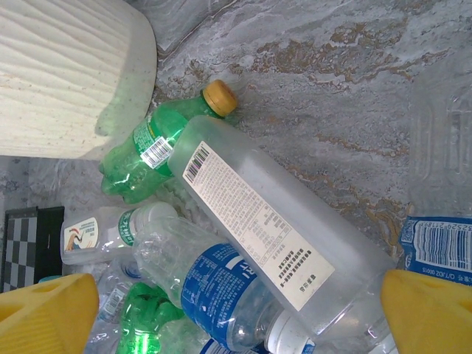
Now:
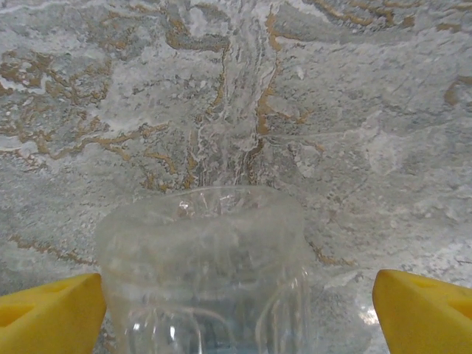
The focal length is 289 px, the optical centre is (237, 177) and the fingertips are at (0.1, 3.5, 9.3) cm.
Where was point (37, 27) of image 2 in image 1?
[360, 9]
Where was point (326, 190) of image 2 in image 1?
out of view
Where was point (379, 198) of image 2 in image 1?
out of view
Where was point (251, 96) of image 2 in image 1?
out of view
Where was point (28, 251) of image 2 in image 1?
[324, 143]
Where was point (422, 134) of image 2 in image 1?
out of view
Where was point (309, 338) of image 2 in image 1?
out of view
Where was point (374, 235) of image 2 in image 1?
out of view
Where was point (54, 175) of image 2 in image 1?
[352, 94]
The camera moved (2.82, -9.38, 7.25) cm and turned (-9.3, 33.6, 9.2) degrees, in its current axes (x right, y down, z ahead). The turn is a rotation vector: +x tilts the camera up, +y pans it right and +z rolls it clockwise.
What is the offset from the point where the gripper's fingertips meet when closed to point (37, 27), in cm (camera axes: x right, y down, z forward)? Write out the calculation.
In image 1: (360, 9)
Lens distortion: small
Corrected for the turn = (360, 9) rotated by (9.3, -33.6, -9.2) degrees = (153, -57)
Parallax in x = 153 - 37 = 116 px
Pixels from centre = 153 - 237 = -84 px
Depth = (focal length · move right - pixels from centre · move ahead) / parallax = (289 · 2.82 - (-84) · 7.25) / 116 = (814.98 - (-609)) / 116 = 1423.98 / 116 = 12.3 cm
Right of the camera = (x - centre x) · depth / focal length = (37 - 237) · 12.3 / 289 = -8.5 cm
Down from the camera = (y - centre y) · depth / focal length = (27 - 177) · 12.3 / 289 = -6.4 cm
From the fingertips = (right, down, depth) - fingertips = (-8.5, -6.4, 12.3) - (0.1, 3.5, 9.3) = (-8.6, -9.9, 3.0) cm
Between the fingers? no
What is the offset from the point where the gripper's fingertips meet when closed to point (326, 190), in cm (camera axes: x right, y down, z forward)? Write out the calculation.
In image 1: out of view, so can't triangulate
Depth ≈ 11.5 cm
Right of the camera = (x - centre x) · depth / focal length = (326 - 237) · 11.5 / 289 = 3.5 cm
Down from the camera = (y - centre y) · depth / focal length = (190 - 177) · 11.5 / 289 = 0.5 cm
From the fingertips = (right, down, depth) - fingertips = (3.5, 0.5, 11.5) - (0.1, 3.5, 9.3) = (3.4, -3.0, 2.2) cm
Between the fingers? no
